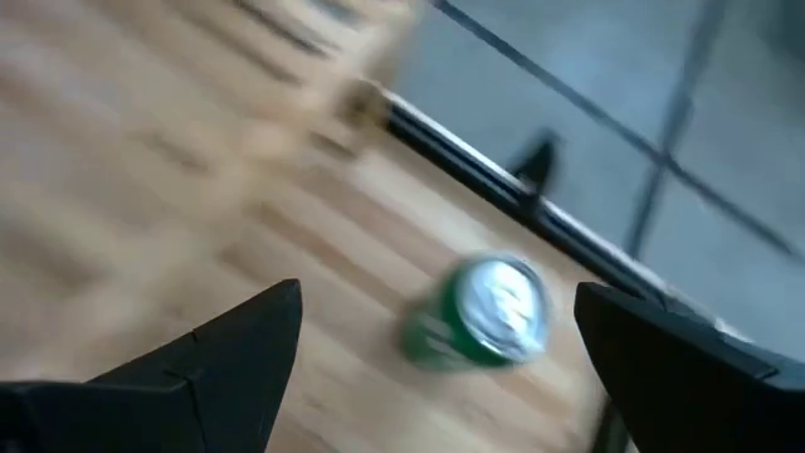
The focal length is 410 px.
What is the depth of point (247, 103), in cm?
17.1
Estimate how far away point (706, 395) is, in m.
0.066
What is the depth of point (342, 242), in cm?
33.7
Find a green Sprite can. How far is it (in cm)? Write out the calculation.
Position in the image: (476, 327)
Endpoints: (470, 258), (478, 368)
Apparent size = sqrt((478 - 470)^2 + (368 - 258)^2) = 110 px
Physical size ≈ 6.0 cm
Distance from the camera = focal length * physical size / apparent size = 410 * 6.0 / 110 = 22.4 cm
